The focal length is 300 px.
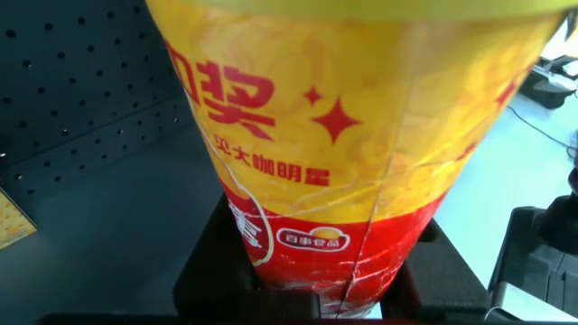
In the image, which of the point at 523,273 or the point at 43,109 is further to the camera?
the point at 523,273

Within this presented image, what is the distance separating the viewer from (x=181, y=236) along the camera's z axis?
30.8 centimetres

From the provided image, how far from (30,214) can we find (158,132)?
0.15 metres

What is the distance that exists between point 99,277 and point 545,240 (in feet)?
2.00

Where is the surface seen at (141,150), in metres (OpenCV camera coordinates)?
(-0.185, -0.021, 0.368)

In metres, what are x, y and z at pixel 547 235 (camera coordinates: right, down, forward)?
(0.402, 0.107, 0.458)

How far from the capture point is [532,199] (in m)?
0.60

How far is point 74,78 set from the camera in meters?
0.27

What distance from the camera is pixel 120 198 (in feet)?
1.05

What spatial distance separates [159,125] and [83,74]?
0.11 m

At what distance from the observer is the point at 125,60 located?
0.29 m

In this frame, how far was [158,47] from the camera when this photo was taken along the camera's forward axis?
31.0 centimetres

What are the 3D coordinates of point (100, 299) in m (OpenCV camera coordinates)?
(-0.164, 0.115, 0.255)

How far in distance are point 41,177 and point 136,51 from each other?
157mm

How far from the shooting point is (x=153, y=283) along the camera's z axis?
0.897 ft

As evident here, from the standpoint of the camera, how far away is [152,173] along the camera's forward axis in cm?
35.1

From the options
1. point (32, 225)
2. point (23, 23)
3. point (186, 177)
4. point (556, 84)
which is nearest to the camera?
point (23, 23)

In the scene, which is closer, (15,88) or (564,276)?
(15,88)

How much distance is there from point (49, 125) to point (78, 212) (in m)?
0.09

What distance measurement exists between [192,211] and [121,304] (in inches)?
4.32

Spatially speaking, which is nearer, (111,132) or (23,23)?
(23,23)

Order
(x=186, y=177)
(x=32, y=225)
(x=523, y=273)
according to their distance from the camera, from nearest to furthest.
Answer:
(x=32, y=225) < (x=186, y=177) < (x=523, y=273)

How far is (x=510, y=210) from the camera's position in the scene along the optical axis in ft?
1.81
